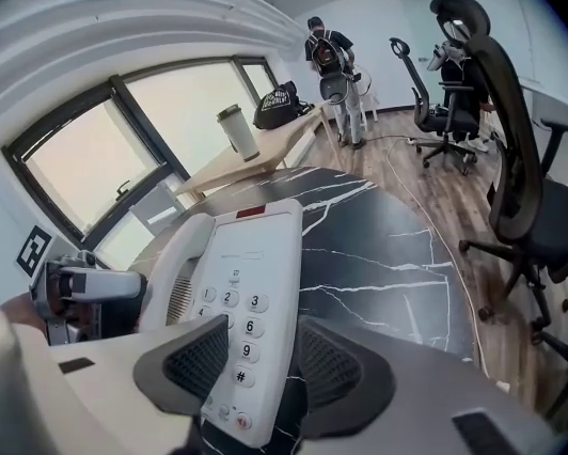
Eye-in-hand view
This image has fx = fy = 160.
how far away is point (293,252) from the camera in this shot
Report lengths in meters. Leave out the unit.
0.131
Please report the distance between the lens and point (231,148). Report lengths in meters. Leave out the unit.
1.075
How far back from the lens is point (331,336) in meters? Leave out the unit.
0.065
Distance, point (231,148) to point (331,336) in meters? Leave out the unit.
1.251
